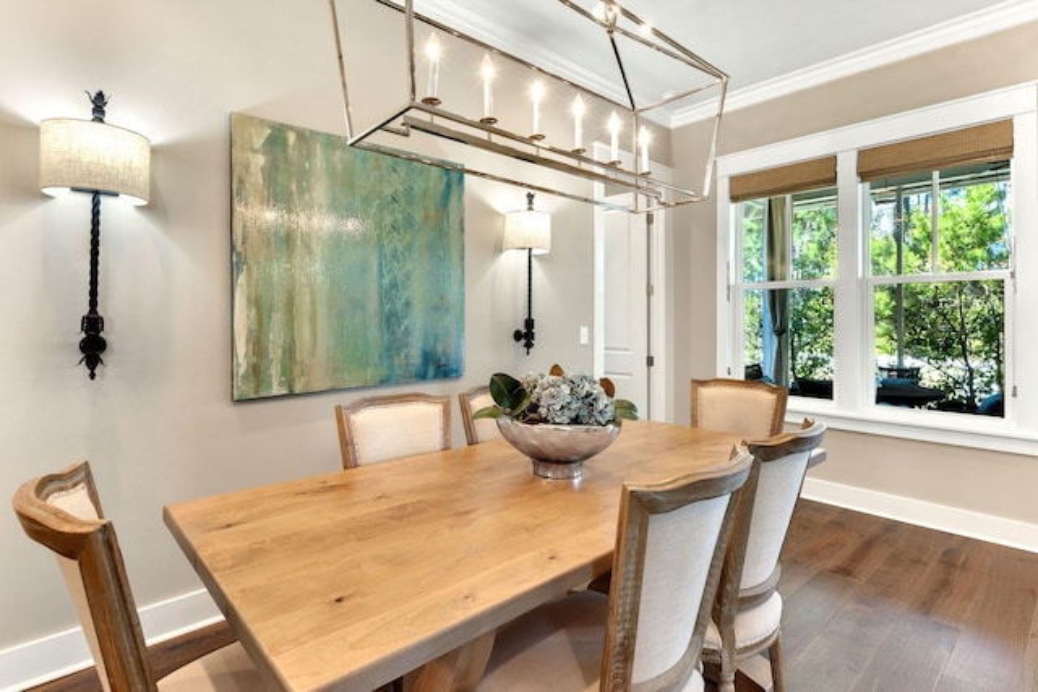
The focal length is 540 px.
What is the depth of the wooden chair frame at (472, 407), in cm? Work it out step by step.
Edges: (473, 387), (483, 442)
Physical span ~ 23.0 cm
Span in the image = sqrt((483 - 473)**2 + (442 - 387)**2) = 56 px
Depth = focal length * physical span / span in the image = 540 * 23.0 / 56 = 221.8 cm
